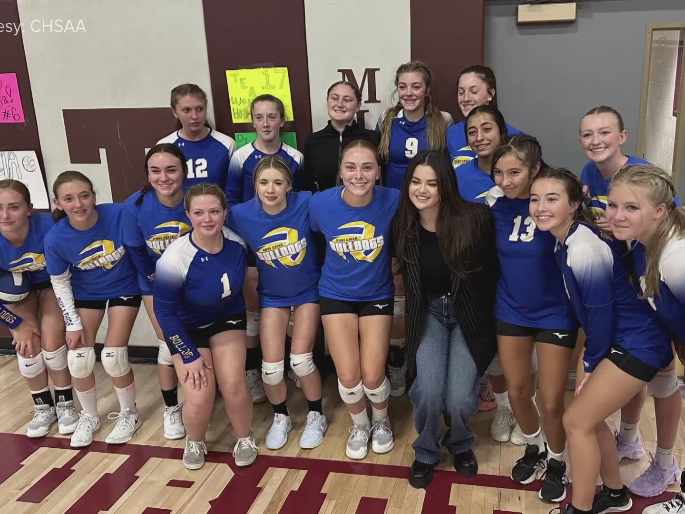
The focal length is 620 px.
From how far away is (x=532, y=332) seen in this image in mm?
2265

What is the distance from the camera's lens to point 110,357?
2924 millimetres

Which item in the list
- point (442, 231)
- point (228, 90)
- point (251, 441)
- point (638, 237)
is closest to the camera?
point (638, 237)

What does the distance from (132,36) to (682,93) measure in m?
2.85

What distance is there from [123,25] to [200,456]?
2247 millimetres

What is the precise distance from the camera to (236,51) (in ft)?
10.6

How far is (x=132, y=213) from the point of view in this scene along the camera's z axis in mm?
2867

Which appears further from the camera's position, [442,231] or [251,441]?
[251,441]

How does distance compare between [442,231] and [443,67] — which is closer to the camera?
[442,231]

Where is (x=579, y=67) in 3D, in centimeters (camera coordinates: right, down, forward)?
(118, -94, 300)

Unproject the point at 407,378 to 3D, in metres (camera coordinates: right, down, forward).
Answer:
(0.33, 0.62, 3.15)

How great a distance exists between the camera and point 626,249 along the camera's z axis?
196 cm

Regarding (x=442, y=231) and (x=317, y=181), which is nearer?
(x=442, y=231)

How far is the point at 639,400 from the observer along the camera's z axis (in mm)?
2355

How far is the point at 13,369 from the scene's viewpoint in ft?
12.6

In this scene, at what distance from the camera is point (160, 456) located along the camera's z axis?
9.32 ft

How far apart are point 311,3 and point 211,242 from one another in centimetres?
138

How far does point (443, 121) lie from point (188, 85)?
1.25 metres

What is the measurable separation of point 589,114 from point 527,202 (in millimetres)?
410

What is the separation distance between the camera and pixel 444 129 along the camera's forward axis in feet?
9.10

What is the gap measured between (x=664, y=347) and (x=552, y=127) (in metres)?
1.50

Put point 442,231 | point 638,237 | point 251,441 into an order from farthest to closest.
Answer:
point 251,441 > point 442,231 > point 638,237

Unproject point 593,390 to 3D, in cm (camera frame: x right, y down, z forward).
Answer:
(82, 44, 197)
